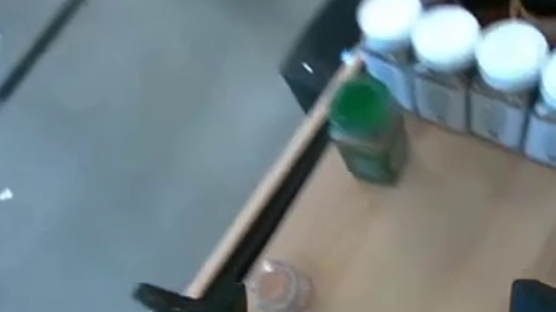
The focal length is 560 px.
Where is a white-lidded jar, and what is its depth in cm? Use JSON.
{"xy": [513, 49], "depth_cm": 36.5}
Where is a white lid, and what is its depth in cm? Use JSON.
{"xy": [447, 26], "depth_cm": 38.1}
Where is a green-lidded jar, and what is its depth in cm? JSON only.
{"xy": [366, 118], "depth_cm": 37.7}
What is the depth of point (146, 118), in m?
1.616
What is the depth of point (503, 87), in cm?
36.7
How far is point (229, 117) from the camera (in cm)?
154.8
